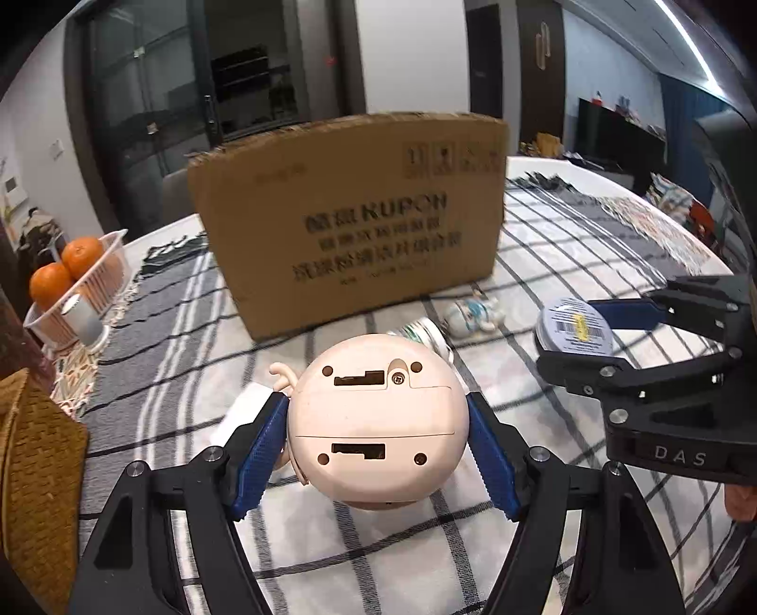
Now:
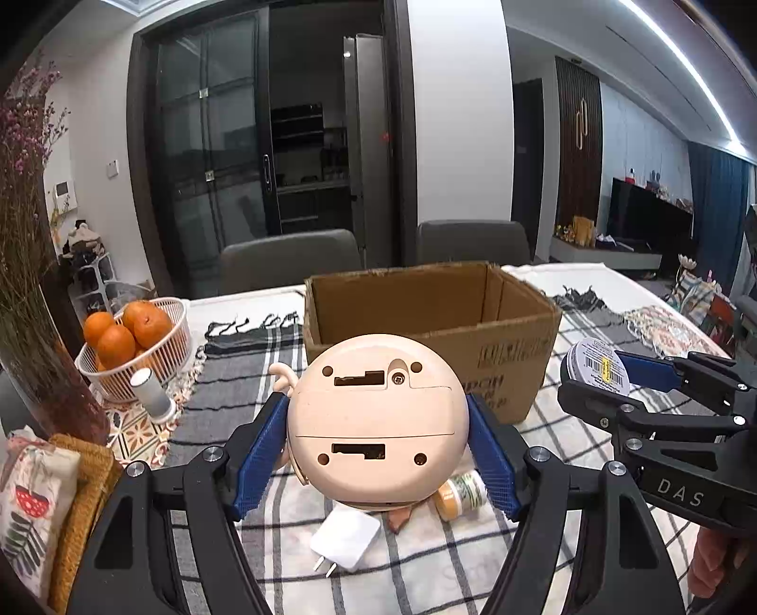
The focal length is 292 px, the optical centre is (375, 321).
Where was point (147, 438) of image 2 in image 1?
[83, 371]
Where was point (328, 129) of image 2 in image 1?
[274, 69]
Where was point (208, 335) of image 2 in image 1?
[147, 259]
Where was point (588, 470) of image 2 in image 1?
on the gripper
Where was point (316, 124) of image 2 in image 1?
[261, 66]
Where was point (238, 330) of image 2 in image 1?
[175, 247]
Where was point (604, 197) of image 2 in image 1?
[570, 116]
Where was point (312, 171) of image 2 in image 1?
[260, 113]
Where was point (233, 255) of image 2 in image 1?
[172, 182]
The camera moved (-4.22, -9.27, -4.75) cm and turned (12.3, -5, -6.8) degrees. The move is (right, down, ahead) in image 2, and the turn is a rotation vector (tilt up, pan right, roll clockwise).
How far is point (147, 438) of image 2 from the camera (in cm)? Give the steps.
Same point in image 1: (83, 371)
Lens distortion: too large to triangulate
Depth by eye ≈ 28.7 cm
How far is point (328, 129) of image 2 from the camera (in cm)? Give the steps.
Same point in image 1: (274, 69)
Lens distortion: too large to triangulate
Depth by eye ≈ 279.3 cm
